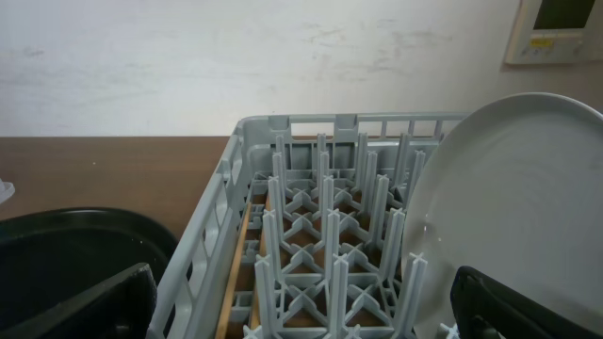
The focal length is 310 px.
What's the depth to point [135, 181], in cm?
Looks like 49.5 centimetres.
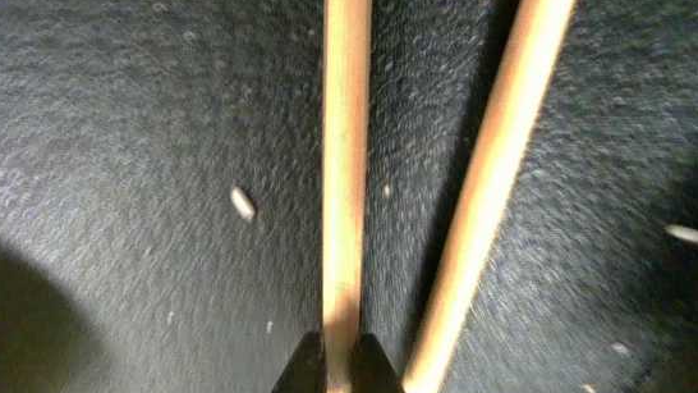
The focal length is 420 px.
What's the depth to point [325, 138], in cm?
Looks like 8.0 centimetres.
